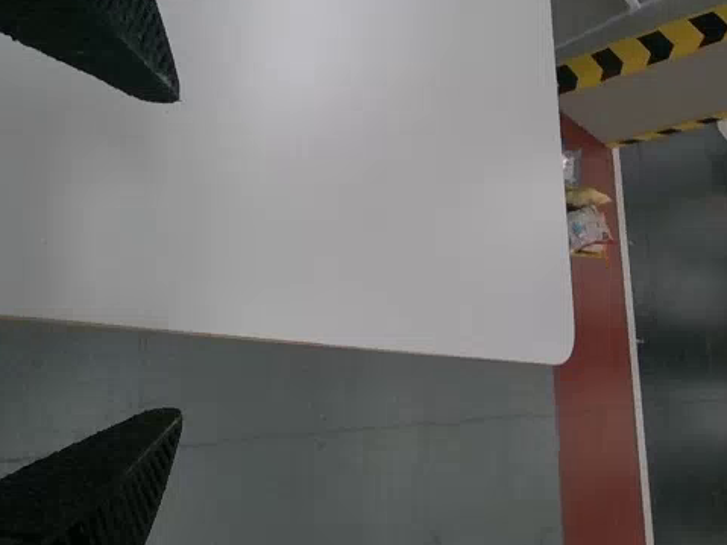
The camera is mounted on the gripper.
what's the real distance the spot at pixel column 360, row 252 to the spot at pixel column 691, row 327 It's about 3.96 meters.
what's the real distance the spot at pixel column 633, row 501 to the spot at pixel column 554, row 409 It's about 0.85 meters.
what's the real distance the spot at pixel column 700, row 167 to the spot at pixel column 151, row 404 It's about 4.68 meters.
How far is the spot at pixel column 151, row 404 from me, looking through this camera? Estimated at 1.11 meters.
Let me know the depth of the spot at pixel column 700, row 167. 4.49 meters.
